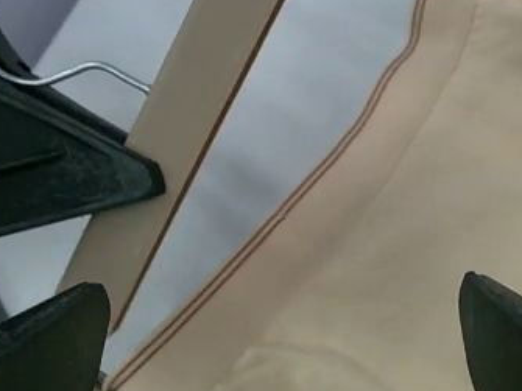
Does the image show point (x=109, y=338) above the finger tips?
No.

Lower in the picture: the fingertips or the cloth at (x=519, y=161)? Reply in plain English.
The fingertips are lower in the picture.

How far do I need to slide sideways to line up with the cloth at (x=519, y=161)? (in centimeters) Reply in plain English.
The lateral offset of the cloth at (x=519, y=161) from the gripper fingertips is 10.7 centimeters right.

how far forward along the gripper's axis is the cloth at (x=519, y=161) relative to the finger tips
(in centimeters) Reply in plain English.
Along the gripper's pointing direction, the cloth at (x=519, y=161) lies ahead of the fingertips by 12.2 centimeters.

